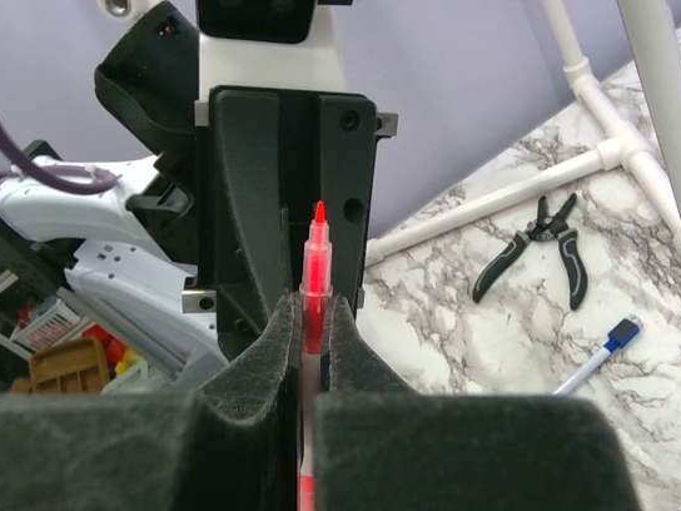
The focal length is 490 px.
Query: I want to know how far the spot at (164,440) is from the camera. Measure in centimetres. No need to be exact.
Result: approx. 3 cm
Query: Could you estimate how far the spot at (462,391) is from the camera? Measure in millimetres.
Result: approx. 489 mm
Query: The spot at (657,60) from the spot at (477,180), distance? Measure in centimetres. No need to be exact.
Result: approx. 40 cm
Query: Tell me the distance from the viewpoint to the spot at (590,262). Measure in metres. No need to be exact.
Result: approx. 0.50 m
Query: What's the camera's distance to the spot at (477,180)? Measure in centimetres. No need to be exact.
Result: approx. 71 cm
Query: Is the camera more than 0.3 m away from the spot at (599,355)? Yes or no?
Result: yes
